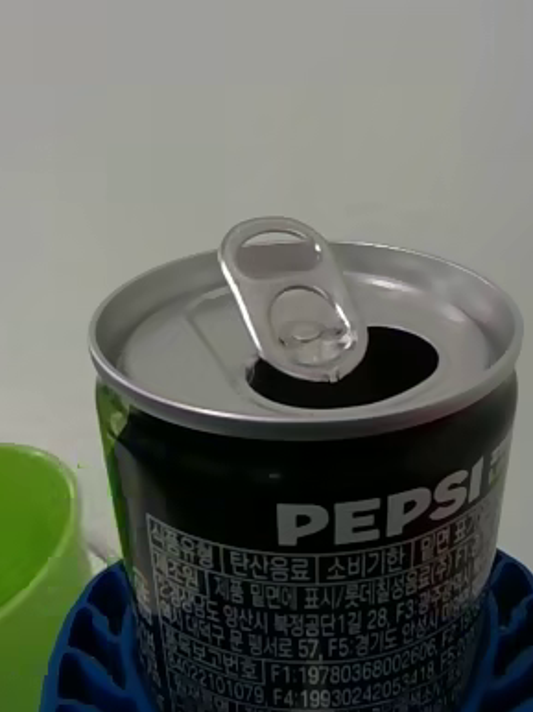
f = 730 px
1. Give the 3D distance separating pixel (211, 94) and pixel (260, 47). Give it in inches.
~1.7 in
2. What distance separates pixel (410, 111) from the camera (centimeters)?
Looks like 25.5 cm.
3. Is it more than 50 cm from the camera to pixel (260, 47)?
No.
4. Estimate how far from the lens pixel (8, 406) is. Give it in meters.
About 0.701 m from the camera.
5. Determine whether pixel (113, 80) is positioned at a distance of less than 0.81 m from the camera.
Yes.
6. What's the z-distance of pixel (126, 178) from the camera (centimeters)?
I'd say 40.6 cm.
